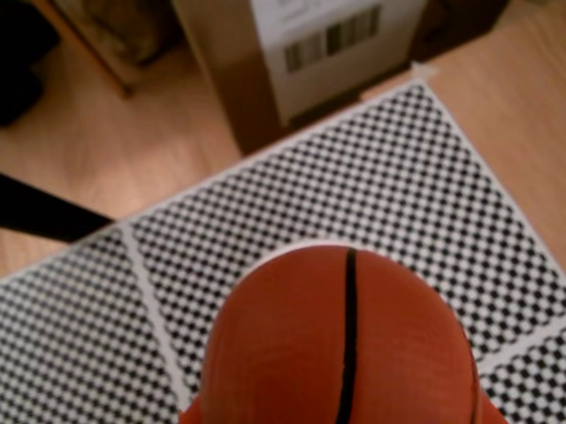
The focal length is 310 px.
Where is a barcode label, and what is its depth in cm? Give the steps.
Pixel: (360, 26)
Edge pixels: (286, 62), (378, 18)
Span in the image = √((378 - 286)² + (62 - 18)²) = 102 px
Actual span ≈ 12.0 cm
Distance from the camera = focal length × actual span / span in the image = 310 × 12.0 / 102 = 36.5 cm
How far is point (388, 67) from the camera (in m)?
0.452
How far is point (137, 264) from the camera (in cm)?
24.2
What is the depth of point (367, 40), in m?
0.379
